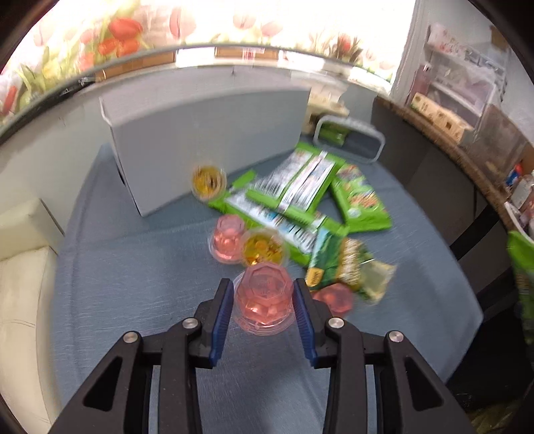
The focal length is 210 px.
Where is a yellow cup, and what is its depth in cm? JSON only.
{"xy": [208, 182], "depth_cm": 22.6}
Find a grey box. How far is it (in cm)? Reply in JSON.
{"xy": [207, 140], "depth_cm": 21.2}
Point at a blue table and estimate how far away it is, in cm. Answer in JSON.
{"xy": [134, 267], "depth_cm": 17.5}
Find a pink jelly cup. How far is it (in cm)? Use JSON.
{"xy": [263, 297], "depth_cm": 9.9}
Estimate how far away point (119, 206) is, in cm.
22.0
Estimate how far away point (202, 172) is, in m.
0.226
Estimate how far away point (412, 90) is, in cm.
52.1
